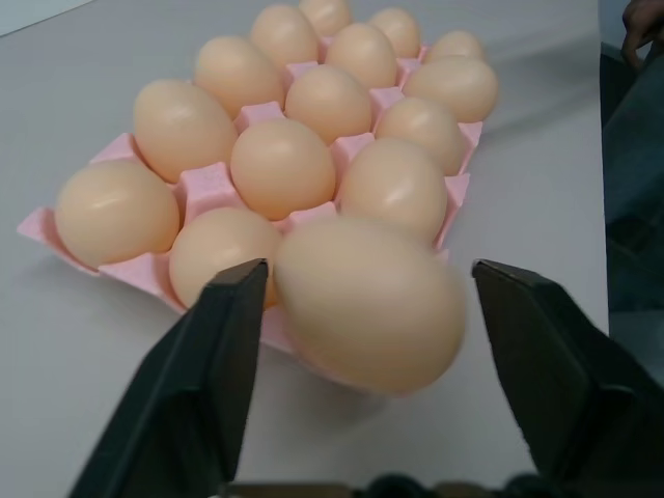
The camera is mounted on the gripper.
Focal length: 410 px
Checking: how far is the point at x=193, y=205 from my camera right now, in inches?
5.6 in
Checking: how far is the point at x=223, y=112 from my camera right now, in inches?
6.6 in
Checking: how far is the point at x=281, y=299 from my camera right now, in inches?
4.5 in
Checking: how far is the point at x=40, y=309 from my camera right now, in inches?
5.6 in
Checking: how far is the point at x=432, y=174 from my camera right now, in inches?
5.5 in
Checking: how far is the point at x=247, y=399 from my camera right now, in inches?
3.2 in
